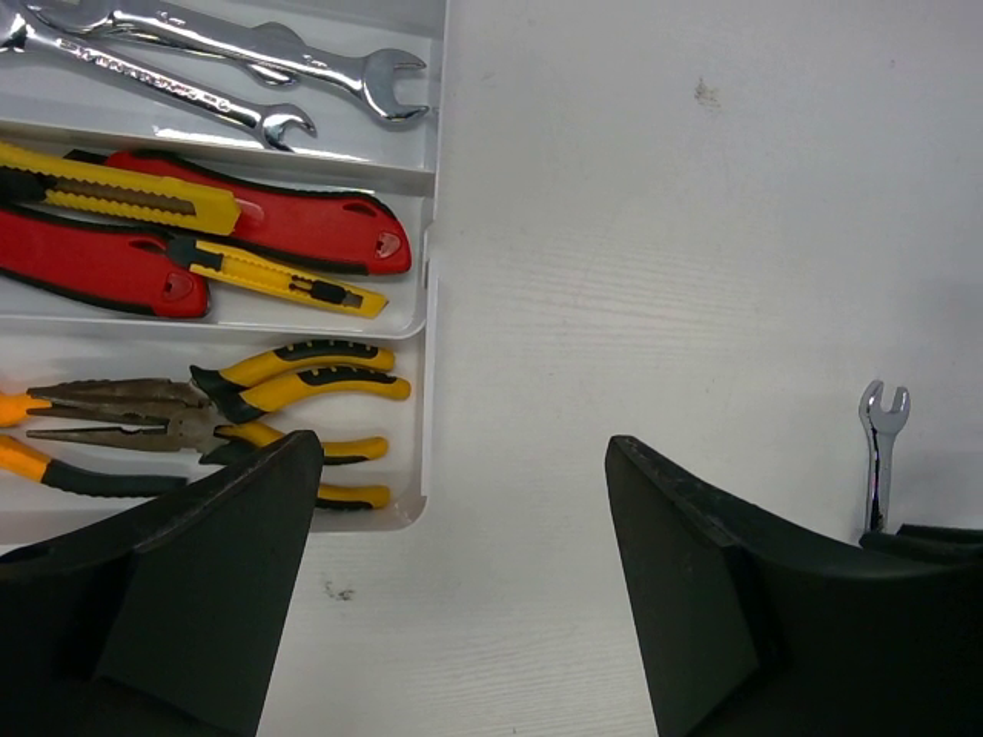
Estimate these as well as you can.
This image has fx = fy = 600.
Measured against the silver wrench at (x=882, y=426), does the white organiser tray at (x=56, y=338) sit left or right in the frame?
Left.
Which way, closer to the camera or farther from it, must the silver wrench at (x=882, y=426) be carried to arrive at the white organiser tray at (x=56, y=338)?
Closer.
